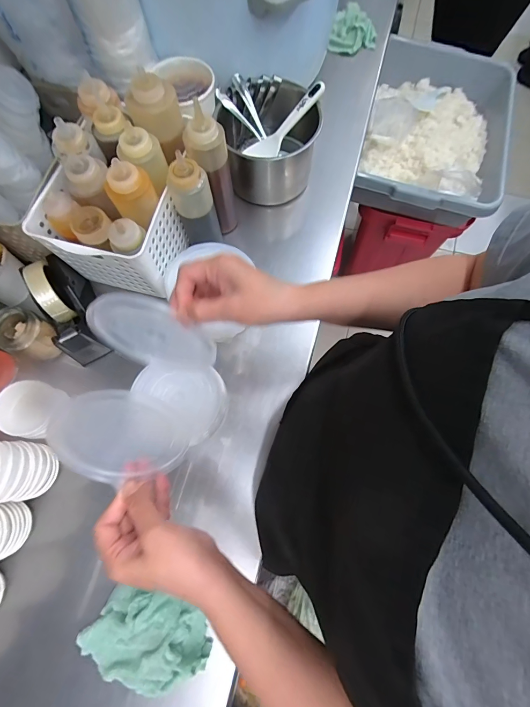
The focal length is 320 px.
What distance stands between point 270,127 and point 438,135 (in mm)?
593

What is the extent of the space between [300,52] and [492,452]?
75.3 centimetres

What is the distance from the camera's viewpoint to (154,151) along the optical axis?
428 mm

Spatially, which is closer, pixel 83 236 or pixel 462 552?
pixel 462 552

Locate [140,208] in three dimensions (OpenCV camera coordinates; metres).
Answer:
(-0.166, -0.193, 0.429)

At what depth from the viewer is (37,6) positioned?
1.444 feet

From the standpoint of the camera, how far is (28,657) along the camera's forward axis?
15.69 inches

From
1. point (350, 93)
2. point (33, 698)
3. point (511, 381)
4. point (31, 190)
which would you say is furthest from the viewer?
point (350, 93)

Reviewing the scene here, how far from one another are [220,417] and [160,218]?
0.998ft

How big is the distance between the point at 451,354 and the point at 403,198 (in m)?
0.76

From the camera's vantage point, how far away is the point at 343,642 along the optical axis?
174 mm

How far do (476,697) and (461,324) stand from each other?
16.9 centimetres

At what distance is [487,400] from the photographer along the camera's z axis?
163 millimetres

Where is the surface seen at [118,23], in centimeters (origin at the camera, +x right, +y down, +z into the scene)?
(-20.0, -45.1, 43.9)

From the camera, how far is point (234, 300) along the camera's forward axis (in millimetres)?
279

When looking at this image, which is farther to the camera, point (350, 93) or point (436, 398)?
point (350, 93)

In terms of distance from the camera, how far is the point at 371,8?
1.28 m

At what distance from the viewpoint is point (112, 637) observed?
411 millimetres

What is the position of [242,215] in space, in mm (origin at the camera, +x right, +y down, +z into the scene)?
(-42, -259, 603)

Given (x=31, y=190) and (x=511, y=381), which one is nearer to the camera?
(x=511, y=381)

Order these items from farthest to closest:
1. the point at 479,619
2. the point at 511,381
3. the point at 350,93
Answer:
the point at 350,93, the point at 511,381, the point at 479,619

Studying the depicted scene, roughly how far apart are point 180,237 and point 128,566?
455 millimetres

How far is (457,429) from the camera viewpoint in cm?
16.6
